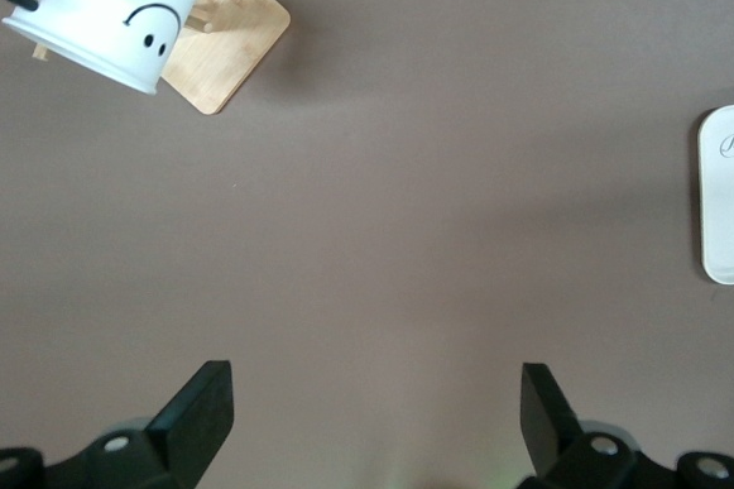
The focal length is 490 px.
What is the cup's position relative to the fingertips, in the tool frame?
It needs 0.174 m left, 0.162 m up and 0.157 m forward.

